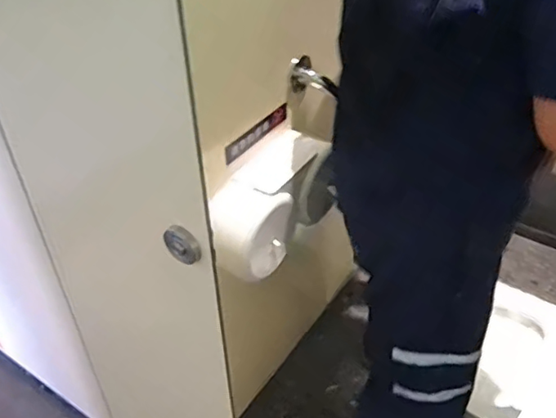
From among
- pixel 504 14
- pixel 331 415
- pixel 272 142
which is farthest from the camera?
pixel 331 415

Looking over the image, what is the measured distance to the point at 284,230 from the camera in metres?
1.066

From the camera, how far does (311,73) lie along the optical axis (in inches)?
43.64

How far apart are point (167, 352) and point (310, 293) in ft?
1.482

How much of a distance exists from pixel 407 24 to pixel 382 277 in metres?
0.409

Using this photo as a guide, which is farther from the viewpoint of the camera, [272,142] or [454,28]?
[272,142]

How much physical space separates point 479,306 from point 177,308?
752 millimetres

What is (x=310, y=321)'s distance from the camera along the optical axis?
1.656 m

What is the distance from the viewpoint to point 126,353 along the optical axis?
4.694 feet

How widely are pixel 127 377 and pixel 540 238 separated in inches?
52.56

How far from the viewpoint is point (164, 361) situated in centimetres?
141.8

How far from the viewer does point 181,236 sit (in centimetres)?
69.0

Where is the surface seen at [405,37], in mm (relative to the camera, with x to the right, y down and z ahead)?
(158, -214, 713)

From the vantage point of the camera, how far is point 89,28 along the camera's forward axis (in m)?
1.072

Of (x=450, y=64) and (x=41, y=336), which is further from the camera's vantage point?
(x=41, y=336)

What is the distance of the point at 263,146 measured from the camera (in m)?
1.065

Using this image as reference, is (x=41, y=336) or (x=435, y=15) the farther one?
(x=41, y=336)

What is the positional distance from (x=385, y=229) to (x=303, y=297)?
0.791 metres

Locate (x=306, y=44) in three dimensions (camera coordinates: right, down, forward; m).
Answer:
(0.052, -0.307, 1.064)

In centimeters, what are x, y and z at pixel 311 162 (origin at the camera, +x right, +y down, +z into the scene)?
(6.1, -8.7, 106.6)

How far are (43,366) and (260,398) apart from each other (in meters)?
0.567

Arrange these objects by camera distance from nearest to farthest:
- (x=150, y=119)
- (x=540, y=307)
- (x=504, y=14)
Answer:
(x=504, y=14)
(x=150, y=119)
(x=540, y=307)

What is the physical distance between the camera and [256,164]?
1.041 metres
